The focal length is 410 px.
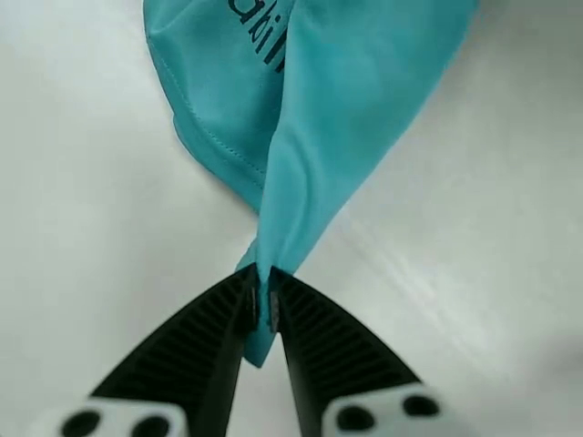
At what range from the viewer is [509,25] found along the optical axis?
0.565 ft

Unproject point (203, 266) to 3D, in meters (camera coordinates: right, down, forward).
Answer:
(-0.056, 0.030, 0.264)

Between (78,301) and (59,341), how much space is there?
0.050 metres

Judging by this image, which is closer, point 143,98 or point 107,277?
point 143,98

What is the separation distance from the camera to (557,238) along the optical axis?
190 mm

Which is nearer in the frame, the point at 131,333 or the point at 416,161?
the point at 416,161

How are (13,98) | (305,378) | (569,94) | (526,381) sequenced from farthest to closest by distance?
(13,98), (526,381), (569,94), (305,378)

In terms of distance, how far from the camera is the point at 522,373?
0.701ft

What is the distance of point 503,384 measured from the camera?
8.65 inches

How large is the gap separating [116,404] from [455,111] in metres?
0.178

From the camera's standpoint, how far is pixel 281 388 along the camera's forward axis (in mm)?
270

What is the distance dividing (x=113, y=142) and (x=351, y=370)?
8.90 inches

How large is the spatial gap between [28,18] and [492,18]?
0.257 m

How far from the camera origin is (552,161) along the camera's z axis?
18.2cm

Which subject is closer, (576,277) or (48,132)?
(576,277)

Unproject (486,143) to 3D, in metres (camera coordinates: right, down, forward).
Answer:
(0.090, -0.035, 0.189)

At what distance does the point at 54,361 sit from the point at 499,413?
1.097 ft

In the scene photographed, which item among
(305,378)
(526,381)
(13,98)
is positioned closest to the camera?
(305,378)

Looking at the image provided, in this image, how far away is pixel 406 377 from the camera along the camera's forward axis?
0.280 feet

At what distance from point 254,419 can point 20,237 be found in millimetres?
221

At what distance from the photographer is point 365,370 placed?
3.46 inches

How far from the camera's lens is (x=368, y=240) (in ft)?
0.728

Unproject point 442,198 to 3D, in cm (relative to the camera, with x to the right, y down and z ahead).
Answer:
(7.5, -1.0, 20.3)
